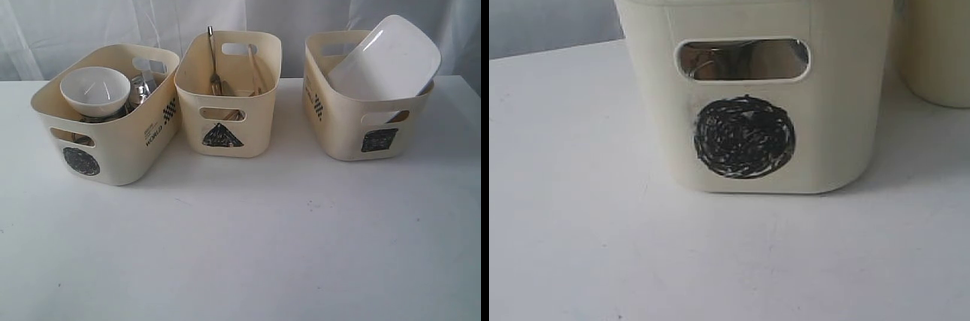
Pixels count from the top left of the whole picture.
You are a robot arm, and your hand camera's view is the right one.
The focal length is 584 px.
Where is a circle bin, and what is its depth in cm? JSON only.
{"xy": [755, 92], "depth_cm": 37.0}
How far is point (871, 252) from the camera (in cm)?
38.4
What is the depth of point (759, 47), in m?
0.388
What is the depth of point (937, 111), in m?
0.516
